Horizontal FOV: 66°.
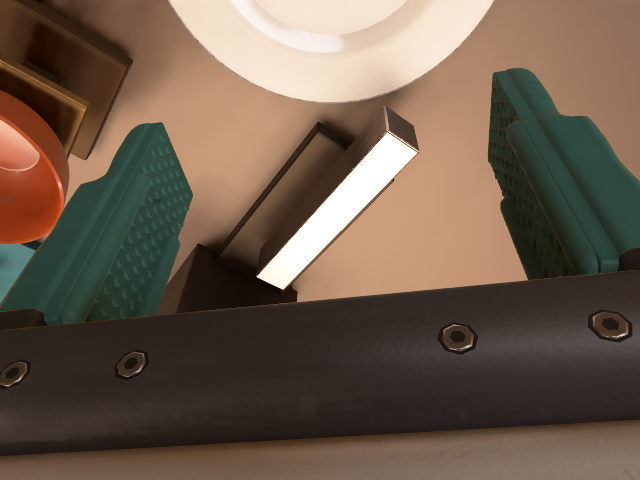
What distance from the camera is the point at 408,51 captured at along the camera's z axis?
34.5cm

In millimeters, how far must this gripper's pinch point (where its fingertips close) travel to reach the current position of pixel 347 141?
263

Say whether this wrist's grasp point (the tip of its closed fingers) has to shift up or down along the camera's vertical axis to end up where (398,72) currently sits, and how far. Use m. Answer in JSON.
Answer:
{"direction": "up", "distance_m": 0.089}

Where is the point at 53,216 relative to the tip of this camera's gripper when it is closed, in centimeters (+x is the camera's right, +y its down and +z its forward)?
(-17.5, 1.5, 17.0)

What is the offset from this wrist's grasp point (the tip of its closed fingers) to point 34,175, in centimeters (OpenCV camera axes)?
(-19.8, -1.4, 18.9)

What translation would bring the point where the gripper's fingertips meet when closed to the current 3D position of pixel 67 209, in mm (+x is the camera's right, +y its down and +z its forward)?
(-63, 23, -32)

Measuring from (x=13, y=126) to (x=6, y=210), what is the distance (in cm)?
9.6

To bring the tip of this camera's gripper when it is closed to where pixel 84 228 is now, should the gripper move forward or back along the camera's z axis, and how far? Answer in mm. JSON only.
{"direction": "back", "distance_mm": 40}

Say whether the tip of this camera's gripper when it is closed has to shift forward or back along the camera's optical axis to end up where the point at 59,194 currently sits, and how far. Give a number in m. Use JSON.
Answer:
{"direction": "forward", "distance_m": 0.150}

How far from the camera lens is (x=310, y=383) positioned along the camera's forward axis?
0.060 metres

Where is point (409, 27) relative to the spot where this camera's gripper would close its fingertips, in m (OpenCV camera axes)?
(0.058, -0.114, 0.186)

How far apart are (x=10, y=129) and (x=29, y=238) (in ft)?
0.233

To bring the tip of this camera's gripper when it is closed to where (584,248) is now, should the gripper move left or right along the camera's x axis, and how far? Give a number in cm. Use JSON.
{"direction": "right", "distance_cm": 4.2}

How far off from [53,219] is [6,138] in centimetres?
6.4

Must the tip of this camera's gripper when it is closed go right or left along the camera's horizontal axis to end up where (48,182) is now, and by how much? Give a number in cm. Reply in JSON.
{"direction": "left", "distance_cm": 18.8}

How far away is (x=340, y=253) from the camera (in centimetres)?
49.8

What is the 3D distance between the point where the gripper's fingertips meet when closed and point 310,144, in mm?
249

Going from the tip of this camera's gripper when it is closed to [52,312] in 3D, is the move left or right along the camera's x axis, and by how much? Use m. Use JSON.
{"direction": "left", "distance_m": 0.053}

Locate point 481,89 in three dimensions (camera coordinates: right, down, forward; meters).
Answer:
(0.124, -0.115, 0.379)

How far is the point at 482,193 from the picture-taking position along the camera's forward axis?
44.4cm
